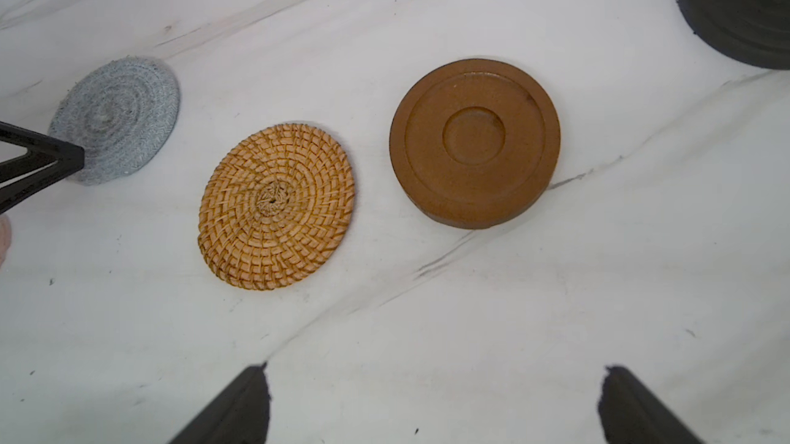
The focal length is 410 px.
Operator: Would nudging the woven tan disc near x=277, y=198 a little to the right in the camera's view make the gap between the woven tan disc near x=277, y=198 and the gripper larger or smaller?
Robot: Smaller.
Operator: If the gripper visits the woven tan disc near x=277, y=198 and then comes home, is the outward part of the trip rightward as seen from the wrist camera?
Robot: No.
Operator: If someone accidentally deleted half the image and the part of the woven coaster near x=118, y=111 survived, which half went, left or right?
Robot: Right.
